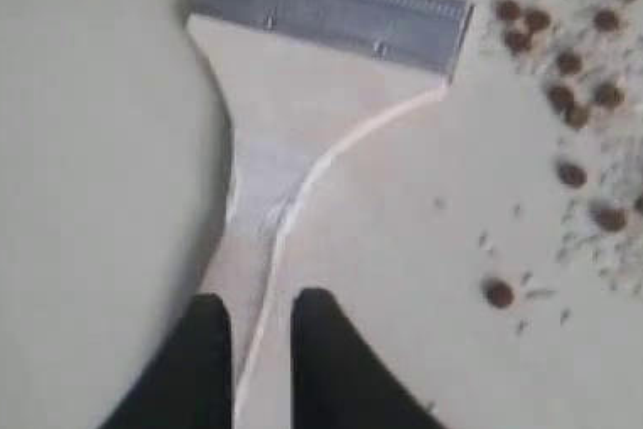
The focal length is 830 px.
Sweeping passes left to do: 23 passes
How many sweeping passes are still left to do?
23 passes
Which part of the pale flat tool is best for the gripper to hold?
Its narrow handle
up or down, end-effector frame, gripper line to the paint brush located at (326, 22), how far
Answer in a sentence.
In the eye-in-hand camera, the up/down gap between the gripper's aim and the paint brush located at (326, 22) is 0.6 cm up.
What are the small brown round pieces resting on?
They are resting on a pale, whitish surface.
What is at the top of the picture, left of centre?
It is the wide end of a pale flat tool, with a grey metal-looking band across it.
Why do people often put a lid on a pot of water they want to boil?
A lid keeps the heat in, so the water boils sooner.
